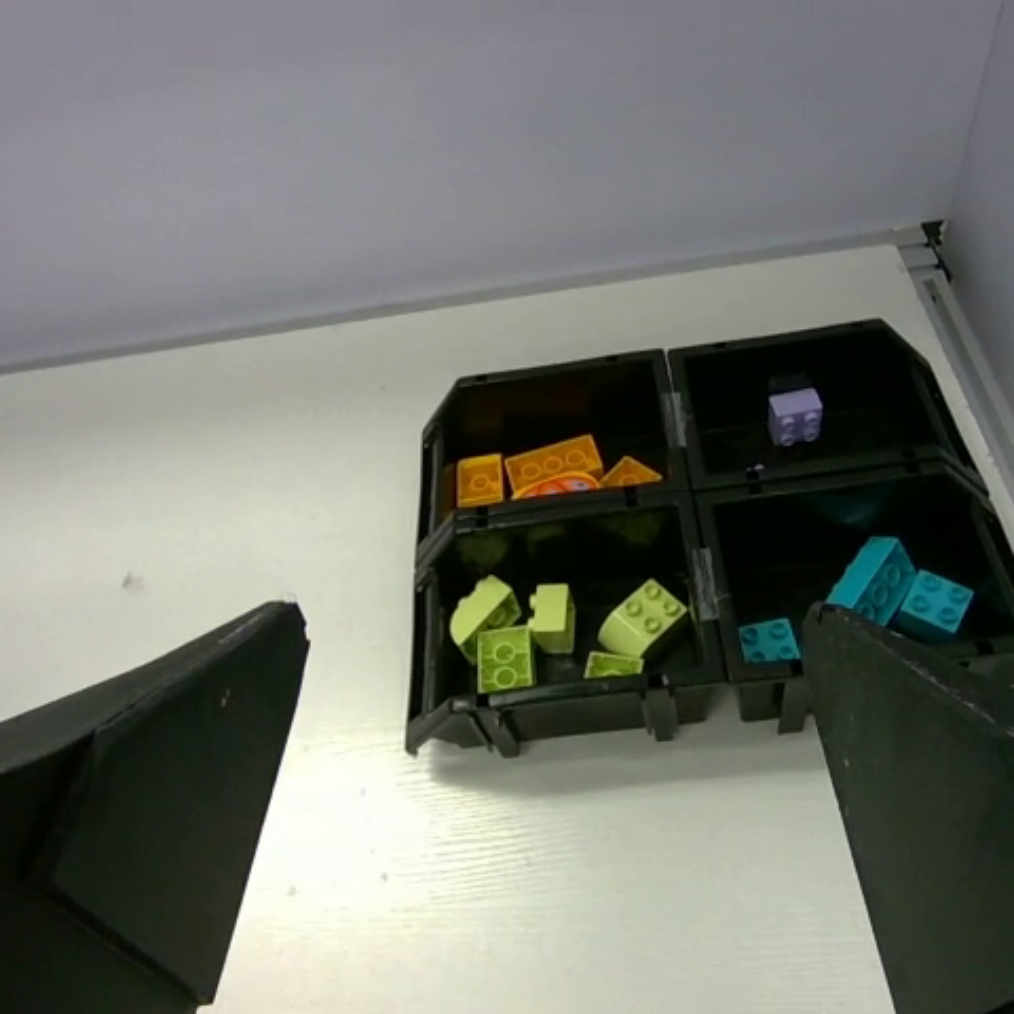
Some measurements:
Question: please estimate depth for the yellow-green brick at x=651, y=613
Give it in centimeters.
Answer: roughly 49.7 cm

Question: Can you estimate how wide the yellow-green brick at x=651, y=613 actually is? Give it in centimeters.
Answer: roughly 4.7 cm

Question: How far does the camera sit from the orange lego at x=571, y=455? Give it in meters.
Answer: roughly 0.579 m

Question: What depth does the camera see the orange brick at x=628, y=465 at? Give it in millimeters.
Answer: roughly 569 mm

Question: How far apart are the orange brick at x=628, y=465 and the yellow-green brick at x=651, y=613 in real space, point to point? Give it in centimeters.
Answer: roughly 11.6 cm

